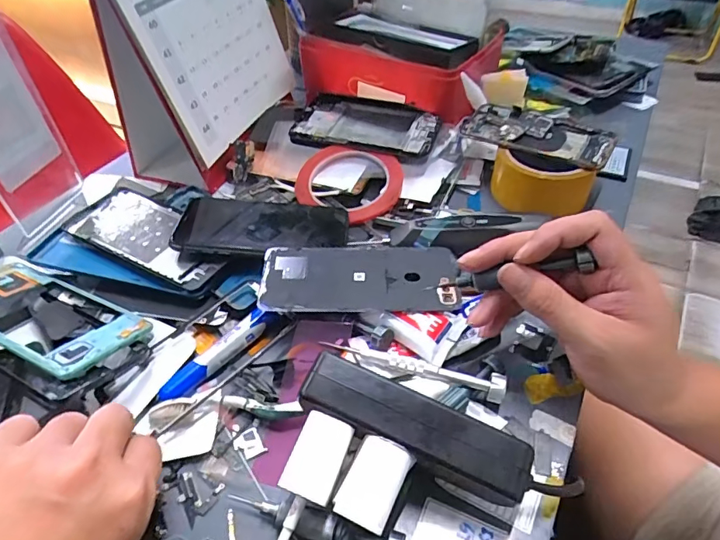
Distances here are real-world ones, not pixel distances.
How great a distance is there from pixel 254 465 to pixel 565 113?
0.529m

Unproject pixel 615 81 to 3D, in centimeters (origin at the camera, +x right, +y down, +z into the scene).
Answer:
(31.5, -23.3, 59.5)

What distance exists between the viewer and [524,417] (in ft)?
1.068

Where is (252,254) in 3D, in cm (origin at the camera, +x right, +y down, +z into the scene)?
(-9.0, -1.3, 40.3)

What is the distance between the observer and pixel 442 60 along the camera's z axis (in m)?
0.555

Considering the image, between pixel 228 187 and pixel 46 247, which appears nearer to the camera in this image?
pixel 46 247

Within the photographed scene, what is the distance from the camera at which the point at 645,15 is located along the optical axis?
2326mm

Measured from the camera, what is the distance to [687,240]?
1.444 m

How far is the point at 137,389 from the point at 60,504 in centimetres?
15.1

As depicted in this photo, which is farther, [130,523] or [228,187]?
[228,187]

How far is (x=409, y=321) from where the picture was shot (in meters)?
0.355

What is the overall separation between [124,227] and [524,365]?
35.8 cm

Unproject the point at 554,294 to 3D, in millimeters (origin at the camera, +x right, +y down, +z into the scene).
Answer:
(117, 15, 291)

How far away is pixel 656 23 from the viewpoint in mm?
2311

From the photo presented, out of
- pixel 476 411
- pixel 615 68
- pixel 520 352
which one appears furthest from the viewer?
pixel 615 68

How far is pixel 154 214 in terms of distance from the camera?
44.7 cm

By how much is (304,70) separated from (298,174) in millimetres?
228

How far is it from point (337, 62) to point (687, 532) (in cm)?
60.9

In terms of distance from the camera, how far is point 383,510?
9.74 inches

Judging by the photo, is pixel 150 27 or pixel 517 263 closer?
pixel 517 263

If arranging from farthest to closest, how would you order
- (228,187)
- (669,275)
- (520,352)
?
(669,275) → (228,187) → (520,352)

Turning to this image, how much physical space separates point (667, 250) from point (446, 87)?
120.1 centimetres

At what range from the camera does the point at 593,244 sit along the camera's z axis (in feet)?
0.937
